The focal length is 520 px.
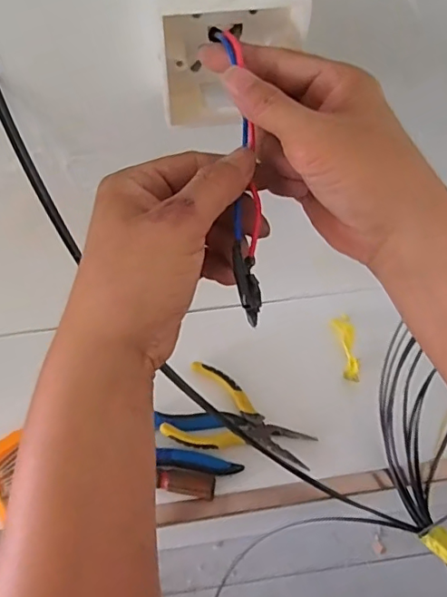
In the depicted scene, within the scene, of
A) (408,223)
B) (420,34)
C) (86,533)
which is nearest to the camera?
(86,533)

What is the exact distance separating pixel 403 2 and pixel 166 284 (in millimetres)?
241

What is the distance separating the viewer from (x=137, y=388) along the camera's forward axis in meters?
0.26

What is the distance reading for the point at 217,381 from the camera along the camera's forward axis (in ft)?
1.92

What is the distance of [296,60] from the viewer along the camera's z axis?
279 mm

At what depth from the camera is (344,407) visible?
595mm

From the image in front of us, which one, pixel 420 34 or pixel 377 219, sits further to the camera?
pixel 420 34

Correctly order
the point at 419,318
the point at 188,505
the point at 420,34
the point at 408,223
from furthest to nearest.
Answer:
the point at 188,505, the point at 420,34, the point at 419,318, the point at 408,223

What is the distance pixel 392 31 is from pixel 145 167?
0.20 m

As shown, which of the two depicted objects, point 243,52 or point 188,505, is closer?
point 243,52

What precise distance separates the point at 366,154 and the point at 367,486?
1.410 feet

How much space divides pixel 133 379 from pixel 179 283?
0.05 metres

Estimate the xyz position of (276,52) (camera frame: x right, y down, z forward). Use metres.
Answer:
(0.030, -0.136, 0.281)

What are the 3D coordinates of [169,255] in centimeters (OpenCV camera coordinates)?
(-2.5, -2.0, 23.9)

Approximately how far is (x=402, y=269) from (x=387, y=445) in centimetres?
31.6

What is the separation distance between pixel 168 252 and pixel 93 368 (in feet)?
0.21

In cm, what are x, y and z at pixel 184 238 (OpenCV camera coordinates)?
(-1.8, -2.8, 24.1)

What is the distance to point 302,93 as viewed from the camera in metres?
0.28

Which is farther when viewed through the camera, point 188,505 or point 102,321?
point 188,505

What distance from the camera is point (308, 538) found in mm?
704

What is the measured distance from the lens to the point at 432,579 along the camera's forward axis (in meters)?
0.66

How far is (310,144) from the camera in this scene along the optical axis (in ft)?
0.85

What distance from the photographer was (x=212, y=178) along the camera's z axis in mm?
256
